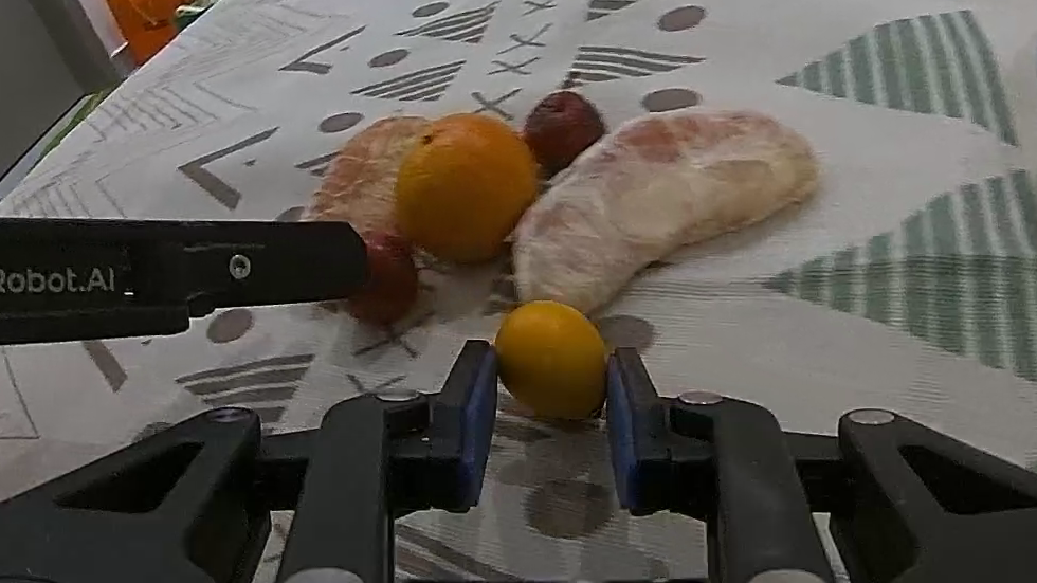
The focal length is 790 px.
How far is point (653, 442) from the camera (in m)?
0.096
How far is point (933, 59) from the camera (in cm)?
23.1
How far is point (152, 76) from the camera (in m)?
0.422
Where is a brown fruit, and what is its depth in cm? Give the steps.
Position in the image: (389, 259)
Endpoints: (376, 323), (398, 235)
Size in the image = √((398 - 376)² + (323 - 235)²) = 91 px
Real size ≈ 2.5 cm
Depth = focal length · real size / size in the image = 790 · 2.5 / 91 = 21.7 cm
